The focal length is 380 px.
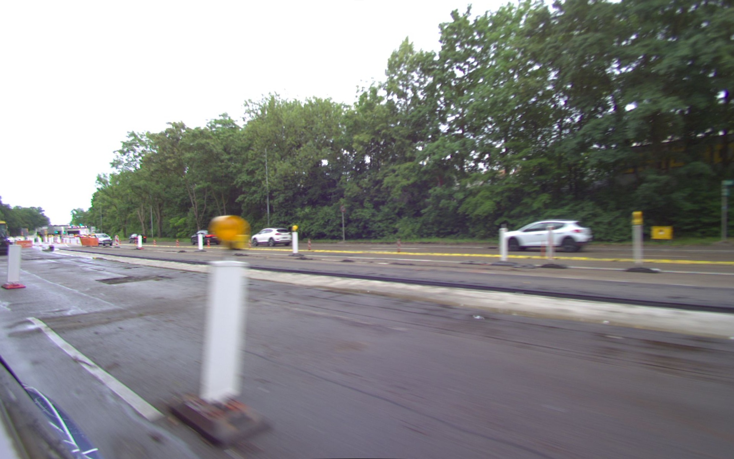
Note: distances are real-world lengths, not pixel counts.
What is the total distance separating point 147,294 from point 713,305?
38.4 ft

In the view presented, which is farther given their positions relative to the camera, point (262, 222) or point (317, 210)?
point (262, 222)

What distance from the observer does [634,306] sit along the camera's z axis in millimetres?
6653

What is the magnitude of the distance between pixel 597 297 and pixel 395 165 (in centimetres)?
2571

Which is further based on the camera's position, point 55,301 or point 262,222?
point 262,222

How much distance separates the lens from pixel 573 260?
13.8m

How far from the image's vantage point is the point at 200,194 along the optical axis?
58.2 meters

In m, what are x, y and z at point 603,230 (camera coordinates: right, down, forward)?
(10.99, 0.10, 17.32)

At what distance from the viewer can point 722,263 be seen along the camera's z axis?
11312 mm

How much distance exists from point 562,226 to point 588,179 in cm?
1069

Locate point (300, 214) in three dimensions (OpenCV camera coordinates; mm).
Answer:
(-5800, -1260, 36495)

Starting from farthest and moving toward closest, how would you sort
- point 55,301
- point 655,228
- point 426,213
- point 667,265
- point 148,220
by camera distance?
point 148,220
point 426,213
point 655,228
point 667,265
point 55,301

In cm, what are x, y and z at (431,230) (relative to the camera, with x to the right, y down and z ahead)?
(526, 20, 2861)

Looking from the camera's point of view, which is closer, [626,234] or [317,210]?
[626,234]

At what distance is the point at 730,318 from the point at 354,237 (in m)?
28.6

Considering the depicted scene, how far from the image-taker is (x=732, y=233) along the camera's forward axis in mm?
18066

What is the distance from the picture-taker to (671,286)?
7691 millimetres

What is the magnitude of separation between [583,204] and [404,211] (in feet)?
44.3

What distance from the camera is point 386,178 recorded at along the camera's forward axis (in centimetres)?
2942

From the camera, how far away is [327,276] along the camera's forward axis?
12.0 meters

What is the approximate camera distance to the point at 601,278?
8.89 metres

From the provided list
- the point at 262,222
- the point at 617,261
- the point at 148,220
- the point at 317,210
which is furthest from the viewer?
the point at 148,220

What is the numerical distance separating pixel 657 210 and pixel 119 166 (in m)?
65.4
